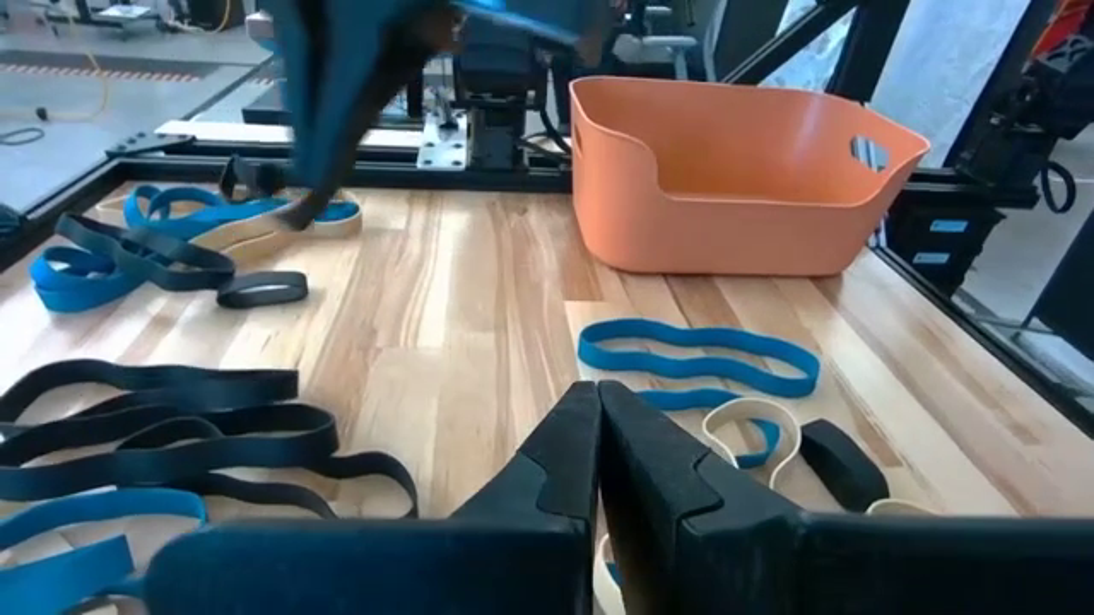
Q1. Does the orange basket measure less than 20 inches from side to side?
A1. Yes.

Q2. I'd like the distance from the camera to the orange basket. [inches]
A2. Roughly 23 inches.

